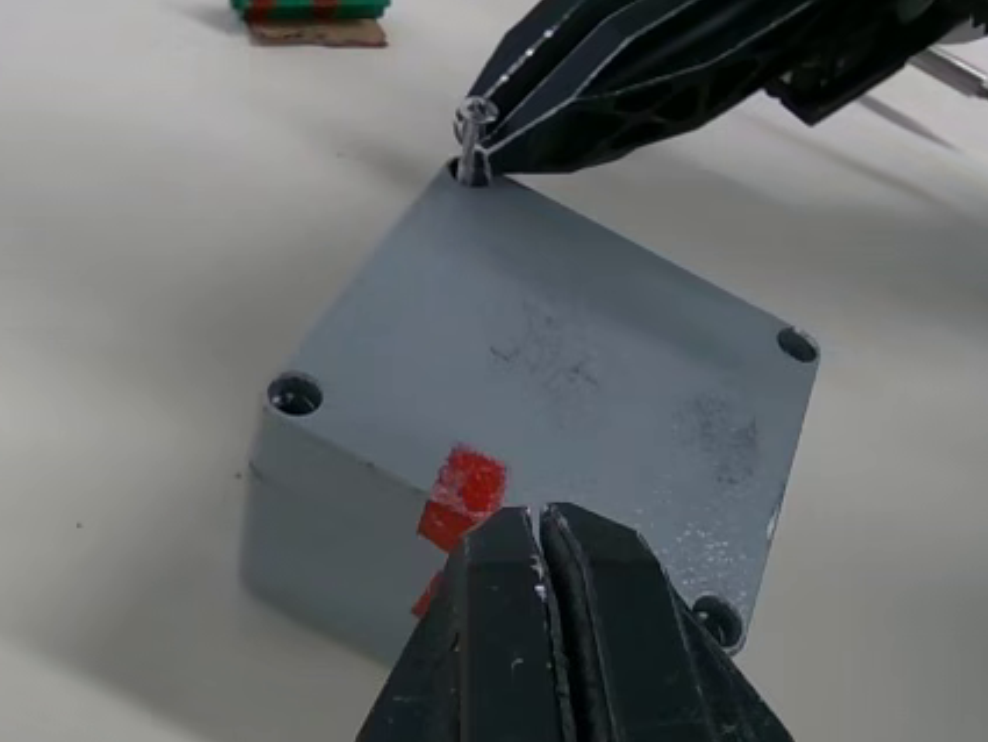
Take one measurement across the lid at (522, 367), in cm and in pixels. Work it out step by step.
Physical size ≈ 7.5 cm
Endpoints: (354, 283), (782, 497)
Size in pixels = √((782 - 354)² + (497 - 283)²) = 479 px
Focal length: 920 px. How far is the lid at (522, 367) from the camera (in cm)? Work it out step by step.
Distance from the camera = focal length · physical size / size in pixels = 920 · 7.5 / 479 = 14.4 cm
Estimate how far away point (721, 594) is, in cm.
12.9
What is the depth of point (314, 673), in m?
0.160
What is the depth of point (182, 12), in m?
0.267
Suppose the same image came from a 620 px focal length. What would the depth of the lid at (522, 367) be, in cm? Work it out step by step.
Distance from the camera = focal length · physical size / size in pixels = 620 · 7.5 / 479 = 9.7 cm
